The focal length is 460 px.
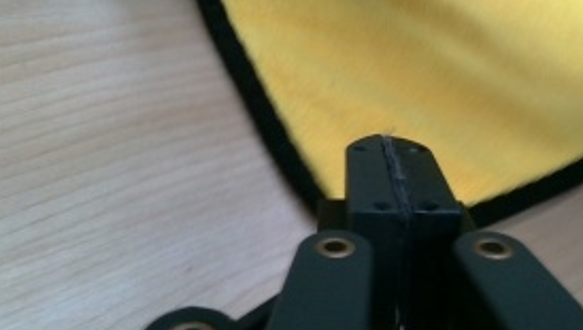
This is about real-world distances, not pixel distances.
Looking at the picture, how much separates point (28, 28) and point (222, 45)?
66 millimetres

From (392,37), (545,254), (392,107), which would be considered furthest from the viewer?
(392,37)

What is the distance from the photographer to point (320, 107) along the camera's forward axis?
0.179 meters

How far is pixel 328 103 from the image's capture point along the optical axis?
0.593ft

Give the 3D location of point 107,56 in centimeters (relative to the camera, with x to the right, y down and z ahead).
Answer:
(-6.4, -3.8, 17.0)

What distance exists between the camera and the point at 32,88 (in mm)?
156

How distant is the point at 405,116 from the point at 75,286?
0.130 m

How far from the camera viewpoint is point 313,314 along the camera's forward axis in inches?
2.34

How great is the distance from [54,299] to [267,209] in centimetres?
6.2

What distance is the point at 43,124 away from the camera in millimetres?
150

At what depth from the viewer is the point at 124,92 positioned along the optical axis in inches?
6.43

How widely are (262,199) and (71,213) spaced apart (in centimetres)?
5.5

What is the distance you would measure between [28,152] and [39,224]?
2.4 cm

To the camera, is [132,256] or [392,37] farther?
[392,37]

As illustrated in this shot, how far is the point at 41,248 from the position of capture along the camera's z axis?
0.130 meters

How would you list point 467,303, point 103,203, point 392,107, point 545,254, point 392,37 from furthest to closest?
1. point 392,37
2. point 392,107
3. point 545,254
4. point 103,203
5. point 467,303

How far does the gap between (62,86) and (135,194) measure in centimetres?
4.7

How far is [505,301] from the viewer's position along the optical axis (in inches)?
2.30

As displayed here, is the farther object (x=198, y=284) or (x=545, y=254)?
(x=545, y=254)

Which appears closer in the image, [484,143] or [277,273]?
[277,273]

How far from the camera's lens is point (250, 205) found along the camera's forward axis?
150 mm

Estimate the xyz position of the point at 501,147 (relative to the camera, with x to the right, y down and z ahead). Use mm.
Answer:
(89, -7, 188)

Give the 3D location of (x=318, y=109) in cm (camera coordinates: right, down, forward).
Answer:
(1.1, -2.1, 17.8)
